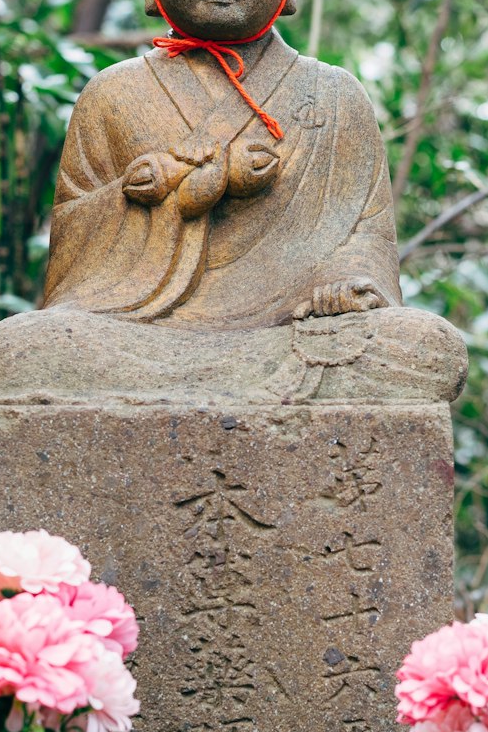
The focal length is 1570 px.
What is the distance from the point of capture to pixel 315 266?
3141 millimetres

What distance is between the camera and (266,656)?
2.79m

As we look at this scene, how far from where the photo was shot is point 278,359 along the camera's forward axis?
9.55 ft

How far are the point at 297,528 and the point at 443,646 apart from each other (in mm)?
618

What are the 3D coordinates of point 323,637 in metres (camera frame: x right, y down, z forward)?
(0.14, 0.49, 2.79)

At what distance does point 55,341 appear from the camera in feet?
9.45

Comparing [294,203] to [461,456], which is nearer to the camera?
[294,203]

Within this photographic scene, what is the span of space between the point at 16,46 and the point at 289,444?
325 centimetres

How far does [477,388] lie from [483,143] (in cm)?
105

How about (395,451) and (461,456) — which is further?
(461,456)

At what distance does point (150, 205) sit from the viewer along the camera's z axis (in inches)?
125

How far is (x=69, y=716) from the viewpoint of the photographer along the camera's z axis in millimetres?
2246

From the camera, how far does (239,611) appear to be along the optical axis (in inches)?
111

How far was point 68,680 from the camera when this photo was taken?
6.99 ft

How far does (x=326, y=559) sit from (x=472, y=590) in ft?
11.1

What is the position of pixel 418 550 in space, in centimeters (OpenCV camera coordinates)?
(31, 33, 279)

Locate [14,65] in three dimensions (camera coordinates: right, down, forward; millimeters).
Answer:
(-780, -1019, 5370)

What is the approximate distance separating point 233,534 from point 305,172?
2.73ft

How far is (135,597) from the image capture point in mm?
2814

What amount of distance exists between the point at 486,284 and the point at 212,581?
11.8 feet

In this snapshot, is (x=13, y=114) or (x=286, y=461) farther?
(x=13, y=114)
